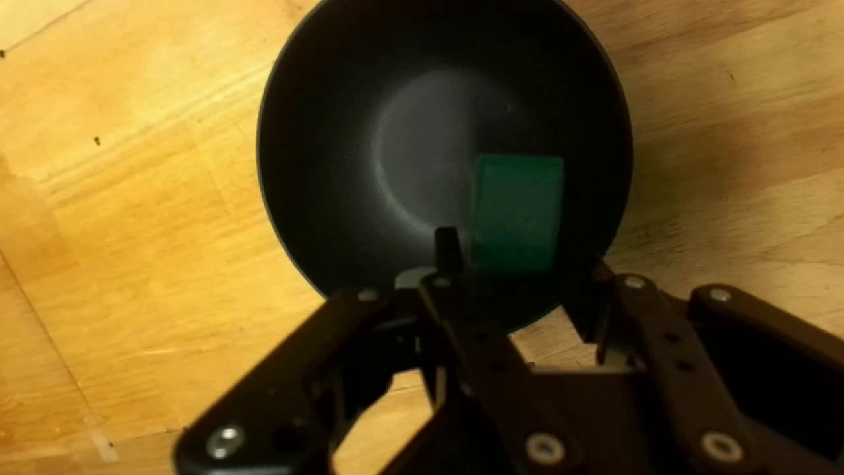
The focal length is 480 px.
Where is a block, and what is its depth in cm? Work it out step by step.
Location: (517, 215)
Endpoints: (510, 274), (521, 155)
Apparent size = sqrt((521 - 510)^2 + (274 - 155)^2) = 120 px
Physical size: about 4.0 cm
Distance from the camera = focal length * physical size / apparent size = 480 * 4.0 / 120 = 16.0 cm
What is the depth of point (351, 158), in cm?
28.0
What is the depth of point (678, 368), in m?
0.086
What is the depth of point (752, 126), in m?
0.240
